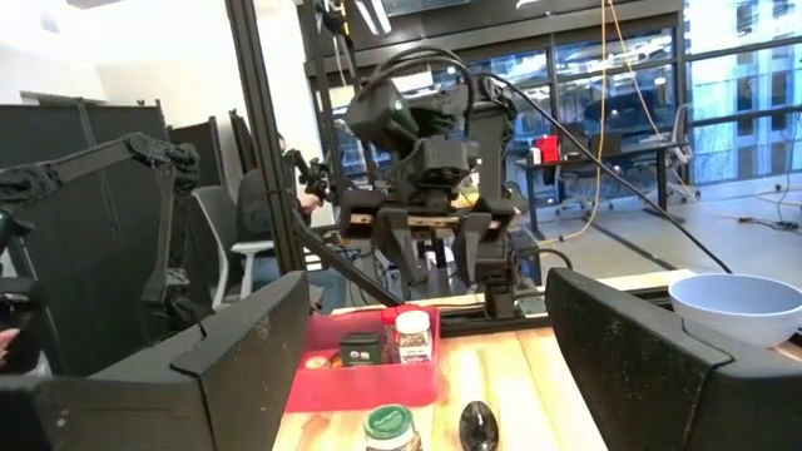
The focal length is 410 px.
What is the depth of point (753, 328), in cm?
50.9
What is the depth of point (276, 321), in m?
0.082
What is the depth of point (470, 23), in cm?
420.5
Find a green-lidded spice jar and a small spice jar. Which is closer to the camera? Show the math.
Green-lidded spice jar: pixel (385, 427), depth ~ 34.9 cm
Small spice jar: pixel (414, 320), depth ~ 56.1 cm
Depths: 34.9 < 56.1
Closer to the camera: green-lidded spice jar
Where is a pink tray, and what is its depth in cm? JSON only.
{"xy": [357, 387], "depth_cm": 54.2}
